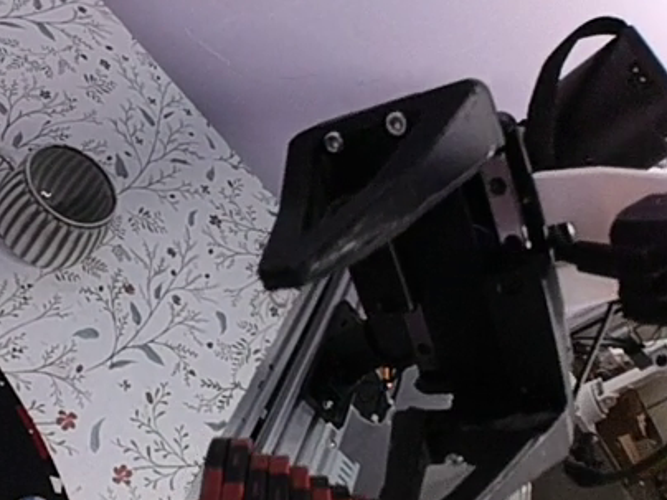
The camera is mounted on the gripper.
Let me know the depth of point <119, 42>. 27.4 inches
Determine whether point <430, 183> is positioned at a distance of less than 2.2 inches from the camera. no
Estimate how far from the lens point <33, 365> is. 15.3 inches
Determine whether point <382, 446> or point <444, 185> is closer to the camera. point <444, 185>
Please compute the straight-line distance between point <119, 42> and point <33, 365>. 19.3 inches
Is point <482, 43> nearer the camera than point <208, 317> is? no
